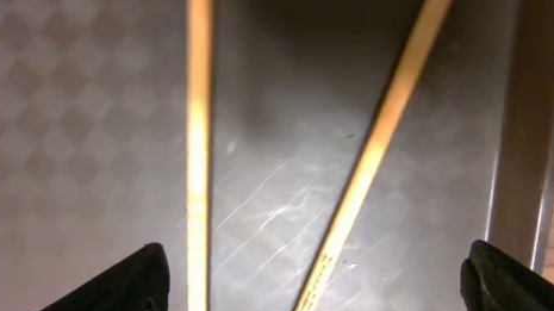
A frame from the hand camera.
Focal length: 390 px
Operator: Camera-wise, the surface at (141, 159) or the surface at (459, 78), which is closer?
Robot: surface at (459, 78)
